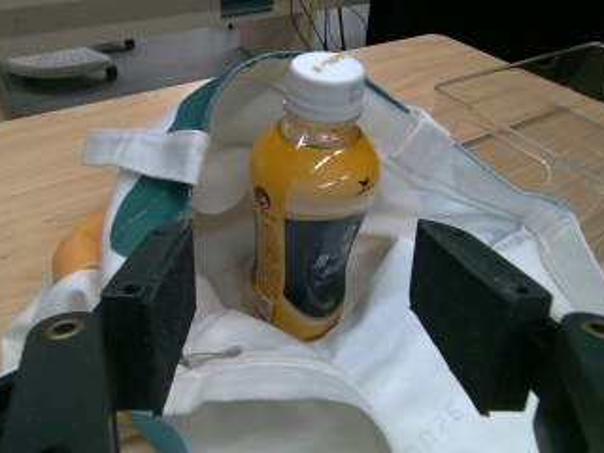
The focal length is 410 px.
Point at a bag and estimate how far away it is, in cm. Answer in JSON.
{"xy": [350, 391], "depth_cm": 17.0}
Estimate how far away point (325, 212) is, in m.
0.173
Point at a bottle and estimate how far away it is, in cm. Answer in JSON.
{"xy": [314, 165], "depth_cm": 16.5}
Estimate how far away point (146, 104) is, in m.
0.473
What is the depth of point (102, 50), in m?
2.049
